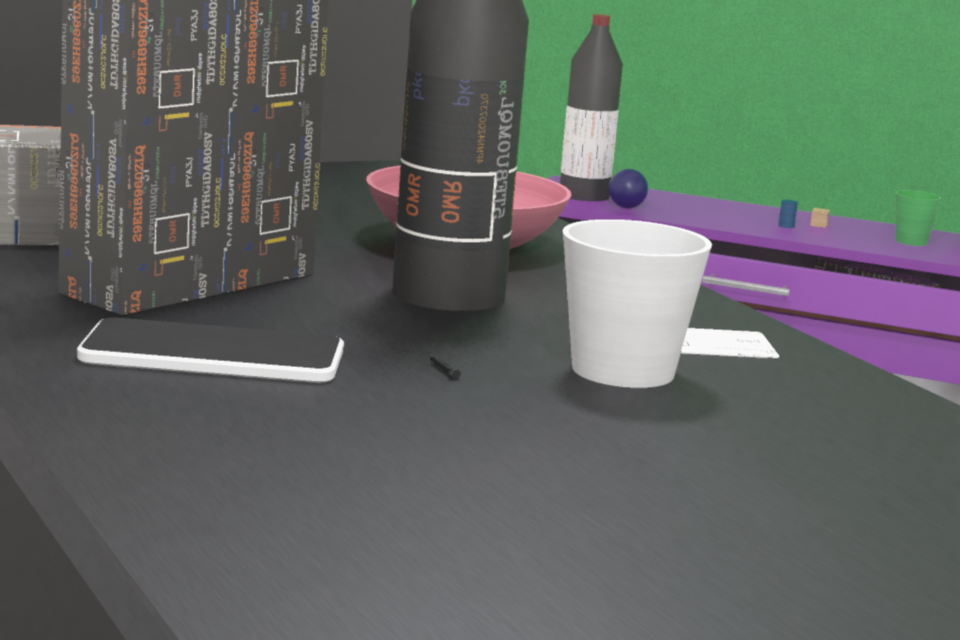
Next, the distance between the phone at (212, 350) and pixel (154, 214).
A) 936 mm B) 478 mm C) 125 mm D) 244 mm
C) 125 mm
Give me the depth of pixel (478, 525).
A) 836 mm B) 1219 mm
A) 836 mm
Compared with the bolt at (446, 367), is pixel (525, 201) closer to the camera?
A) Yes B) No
B) No
